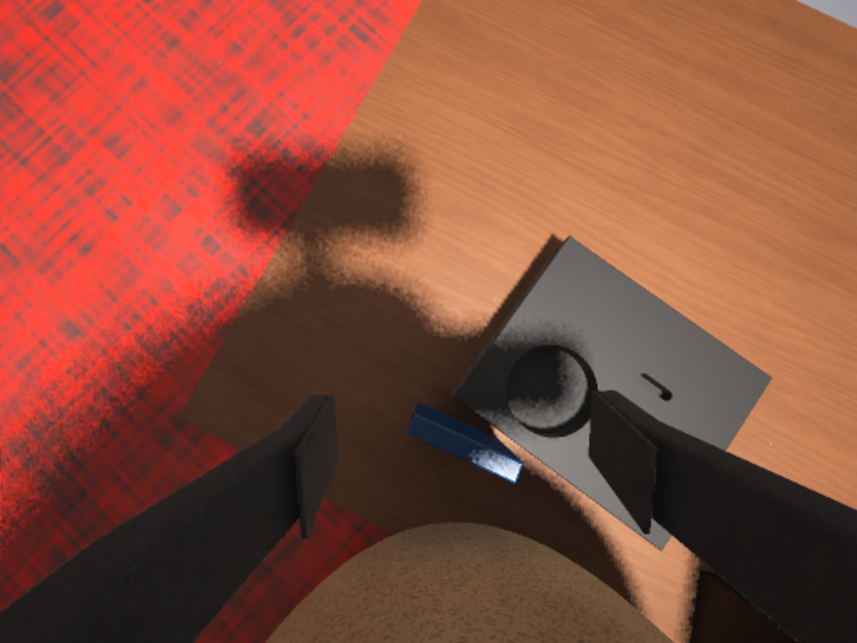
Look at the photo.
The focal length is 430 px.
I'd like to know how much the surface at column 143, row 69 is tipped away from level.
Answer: 0 deg.
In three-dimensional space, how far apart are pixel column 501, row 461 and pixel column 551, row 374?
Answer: 3 inches.
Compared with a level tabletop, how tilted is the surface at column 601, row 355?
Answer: 0 deg.
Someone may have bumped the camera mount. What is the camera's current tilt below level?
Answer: 84 deg.
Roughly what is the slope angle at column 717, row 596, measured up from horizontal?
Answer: 90 deg.
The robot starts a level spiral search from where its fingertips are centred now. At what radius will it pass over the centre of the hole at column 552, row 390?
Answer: 2 inches.
